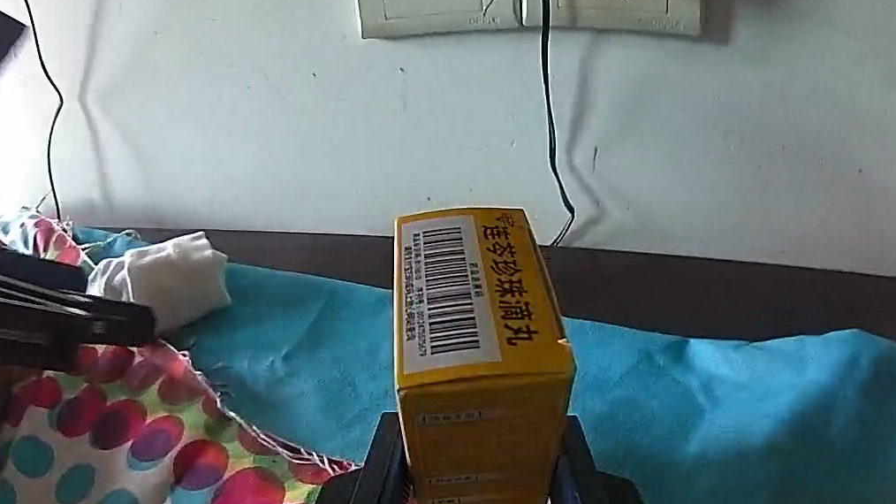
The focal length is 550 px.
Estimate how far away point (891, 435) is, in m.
0.144
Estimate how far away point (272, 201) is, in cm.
31.8
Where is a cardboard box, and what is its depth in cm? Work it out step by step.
Location: (482, 360)
Edges: (398, 394), (573, 376)
Span in the image = √((573 − 398)² + (394 − 376)²) = 176 px
True span ≈ 2.6 cm
Depth = focal length × true span / span in the image = 550 × 2.6 / 176 = 8.1 cm
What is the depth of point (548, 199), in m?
0.269
